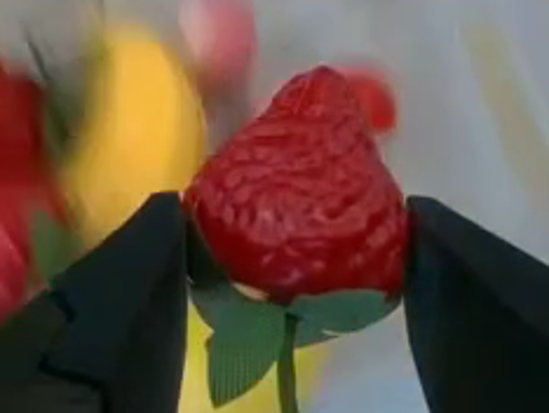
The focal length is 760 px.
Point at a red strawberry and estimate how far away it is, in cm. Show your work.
Pixel: (292, 195)
Opposite edges: (210, 248), (385, 167)
Span in the image = √((385 - 210)² + (248 - 167)²) = 193 px
Physical span ≈ 2.6 cm
Depth = focal length · physical span / span in the image = 760 · 2.6 / 193 = 10.2 cm
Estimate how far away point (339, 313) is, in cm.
9.9
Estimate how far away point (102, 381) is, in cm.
5.9
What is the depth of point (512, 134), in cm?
28.0
